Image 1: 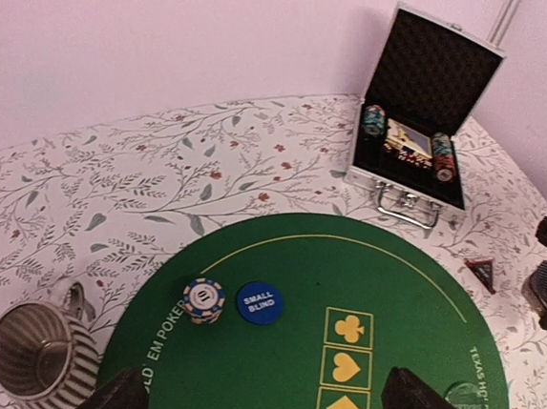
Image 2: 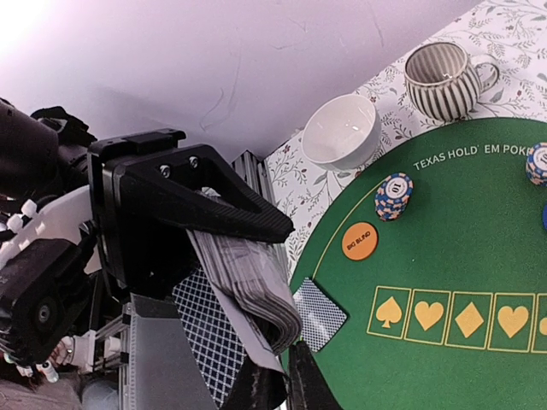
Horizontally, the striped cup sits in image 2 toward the right.
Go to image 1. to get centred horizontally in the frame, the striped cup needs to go right.
